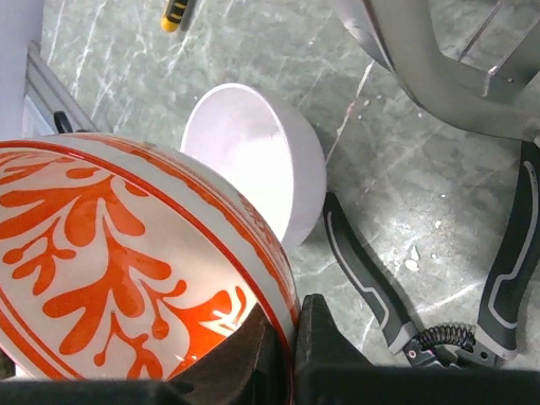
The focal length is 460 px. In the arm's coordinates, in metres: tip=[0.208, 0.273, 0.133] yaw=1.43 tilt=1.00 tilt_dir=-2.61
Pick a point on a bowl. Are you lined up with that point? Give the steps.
Bowl: pixel (251, 139)
Where the gripper would land if lowered straight down: (470, 253)
Error right in the picture ≈ -0.143 m
Error up in the picture ≈ 0.063 m
Picture right, in the arm's axes = (cos(yaw), sin(yaw)) = (cos(1.43), sin(1.43)) = (0.140, 0.990)
Picture up, in the arm's axes = (-sin(yaw), cos(yaw)) = (-0.990, 0.140)
Move = error right × picture right + error up × picture up = -0.143 × (0.140, 0.990) + 0.063 × (-0.990, 0.140) = (-0.082, -0.133) m
New position = tip + move = (0.208, 0.273) + (-0.082, -0.133) = (0.126, 0.140) m
Length of the move = √((-0.082)² + (-0.133)²) = 0.156 m
Lined up (within 0.02 m)? 0.156 ≥ 0.02, so no
